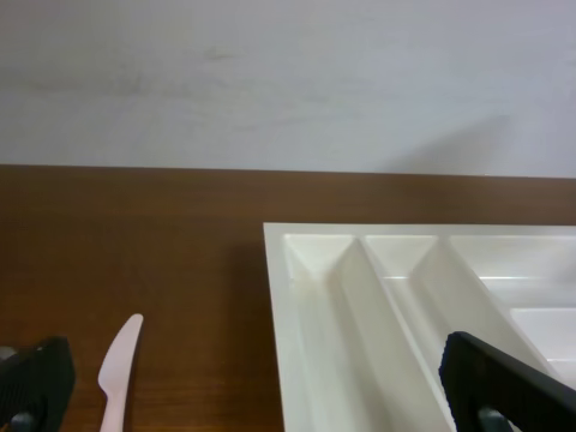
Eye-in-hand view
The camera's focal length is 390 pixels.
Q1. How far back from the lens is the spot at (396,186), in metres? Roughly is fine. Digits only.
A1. 0.60

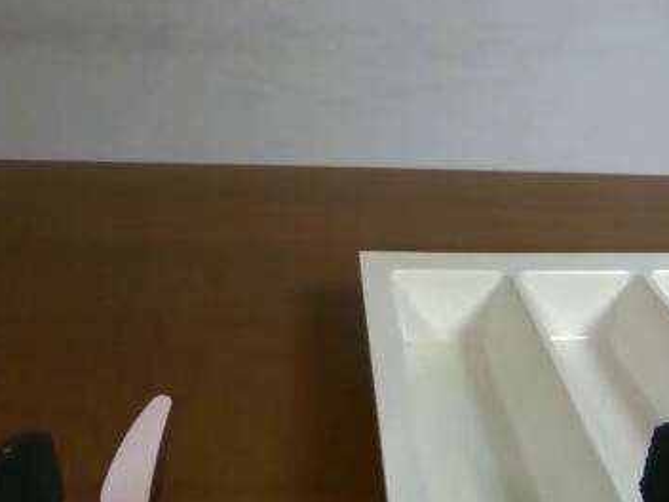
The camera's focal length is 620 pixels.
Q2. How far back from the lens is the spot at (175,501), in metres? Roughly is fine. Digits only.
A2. 0.28

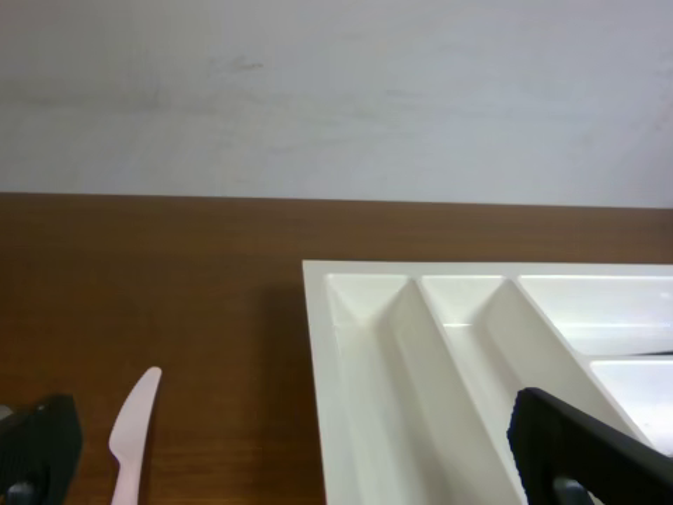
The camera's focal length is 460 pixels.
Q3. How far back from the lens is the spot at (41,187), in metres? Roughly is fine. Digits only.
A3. 0.56

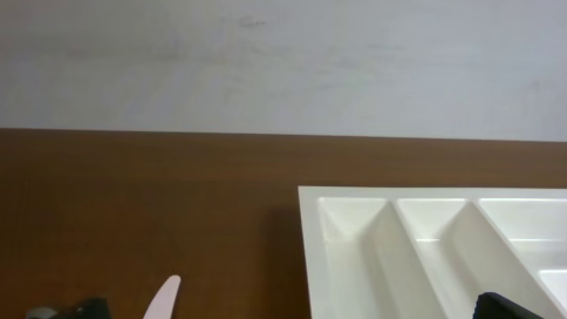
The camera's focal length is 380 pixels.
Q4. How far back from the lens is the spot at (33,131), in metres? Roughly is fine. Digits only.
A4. 0.59

